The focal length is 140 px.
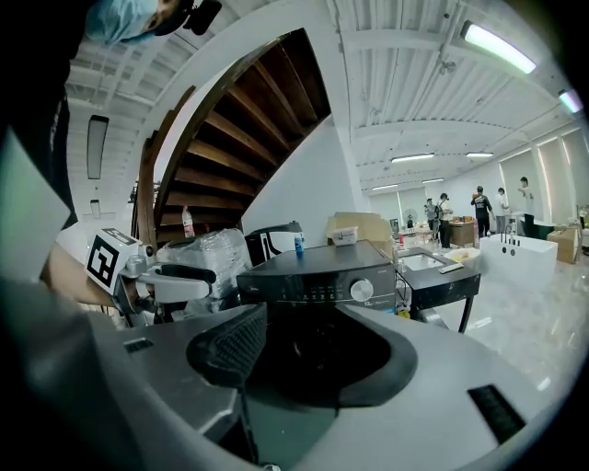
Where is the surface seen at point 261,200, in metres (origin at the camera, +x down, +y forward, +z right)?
(-0.549, 2.023, -0.532)

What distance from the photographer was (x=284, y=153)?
70.67 inches

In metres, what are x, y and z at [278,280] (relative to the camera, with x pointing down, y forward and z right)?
(0.150, 0.464, -0.065)

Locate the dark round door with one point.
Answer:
[313,354]

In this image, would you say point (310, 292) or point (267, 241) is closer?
point (310, 292)

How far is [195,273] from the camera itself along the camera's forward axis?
21.7cm

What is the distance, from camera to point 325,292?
40.6 centimetres

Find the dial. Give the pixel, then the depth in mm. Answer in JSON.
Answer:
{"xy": [361, 290], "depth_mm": 357}

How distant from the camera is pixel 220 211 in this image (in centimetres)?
185.9

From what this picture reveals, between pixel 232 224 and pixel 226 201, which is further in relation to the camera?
pixel 232 224

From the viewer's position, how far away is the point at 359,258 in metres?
0.461

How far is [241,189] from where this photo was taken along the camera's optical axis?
1.741 m

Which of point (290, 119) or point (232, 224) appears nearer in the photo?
point (290, 119)

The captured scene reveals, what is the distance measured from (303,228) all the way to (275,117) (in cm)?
140.0

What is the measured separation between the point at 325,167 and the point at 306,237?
3.228ft

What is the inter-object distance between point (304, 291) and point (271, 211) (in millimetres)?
1711

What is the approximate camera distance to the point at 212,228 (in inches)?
70.58

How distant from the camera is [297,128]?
149.0 centimetres

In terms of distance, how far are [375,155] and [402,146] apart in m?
0.718
